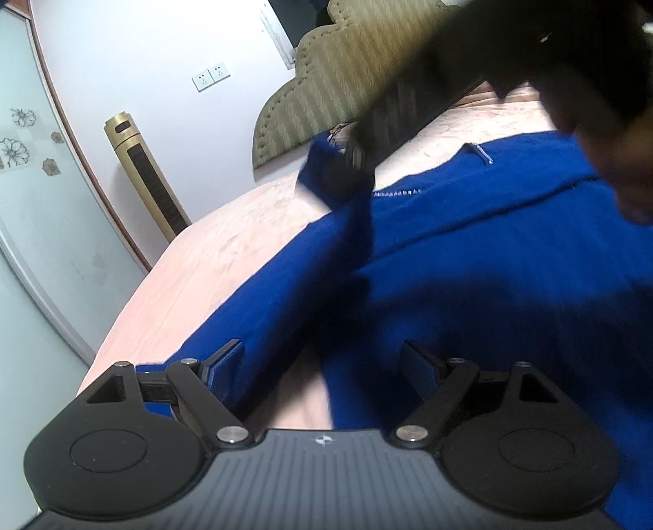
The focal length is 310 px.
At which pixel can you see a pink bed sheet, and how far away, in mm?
(229, 253), 439 mm

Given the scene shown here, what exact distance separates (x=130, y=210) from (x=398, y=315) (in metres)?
1.554

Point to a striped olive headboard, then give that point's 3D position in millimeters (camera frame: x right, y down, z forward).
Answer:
(327, 86), at (26, -939, 1350)

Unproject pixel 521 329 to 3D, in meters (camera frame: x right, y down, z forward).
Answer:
(0.113, 0.033, 0.145)

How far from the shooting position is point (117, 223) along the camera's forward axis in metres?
1.285

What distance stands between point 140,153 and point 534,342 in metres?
1.350

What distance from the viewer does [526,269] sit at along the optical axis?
17.7 centimetres

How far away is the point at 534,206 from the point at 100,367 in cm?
52.6

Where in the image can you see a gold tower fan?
[143,175]

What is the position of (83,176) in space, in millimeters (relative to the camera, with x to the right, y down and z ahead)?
(-1161, -461, 1096)

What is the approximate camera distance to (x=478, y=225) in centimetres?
24.0

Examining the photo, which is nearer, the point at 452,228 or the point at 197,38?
the point at 452,228

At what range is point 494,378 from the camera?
84 millimetres

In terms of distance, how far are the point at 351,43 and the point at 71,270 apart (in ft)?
5.413

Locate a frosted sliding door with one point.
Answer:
(37,196)

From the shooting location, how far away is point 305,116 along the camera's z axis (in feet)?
4.551

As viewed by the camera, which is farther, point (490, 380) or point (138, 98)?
point (138, 98)

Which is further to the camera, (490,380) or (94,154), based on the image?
(94,154)

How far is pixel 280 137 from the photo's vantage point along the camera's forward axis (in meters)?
1.394

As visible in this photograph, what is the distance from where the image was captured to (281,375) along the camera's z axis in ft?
0.623

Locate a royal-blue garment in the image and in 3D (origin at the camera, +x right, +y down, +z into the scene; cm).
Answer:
(469, 253), at (11.4, -1.4, 21.6)

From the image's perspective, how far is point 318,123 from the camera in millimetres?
1418
